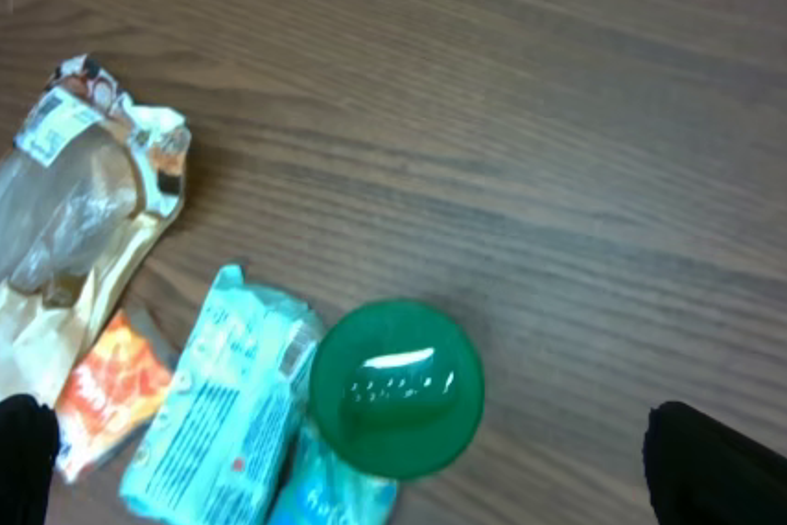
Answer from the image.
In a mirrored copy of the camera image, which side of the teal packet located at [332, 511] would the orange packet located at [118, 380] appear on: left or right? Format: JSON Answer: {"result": "right"}
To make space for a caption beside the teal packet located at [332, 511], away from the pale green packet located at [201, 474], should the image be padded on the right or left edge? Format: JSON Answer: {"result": "right"}
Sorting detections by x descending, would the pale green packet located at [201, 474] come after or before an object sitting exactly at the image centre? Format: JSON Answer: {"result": "after"}
